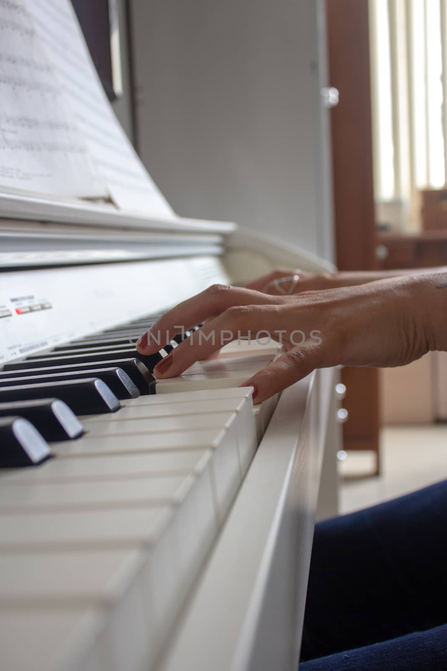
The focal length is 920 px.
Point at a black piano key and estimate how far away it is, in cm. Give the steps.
Pixel: (80, 350)
Endpoints: (26, 358), (133, 345)
Span in the image = sqrt((133 - 26)^2 + (358 - 345)^2) = 108 px
Physical span: about 6.0 cm
Depth = focal length * physical span / span in the image = 920 * 6.0 / 108 = 51.1 cm
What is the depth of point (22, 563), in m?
0.300
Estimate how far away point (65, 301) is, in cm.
56.7
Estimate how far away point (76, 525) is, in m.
0.314
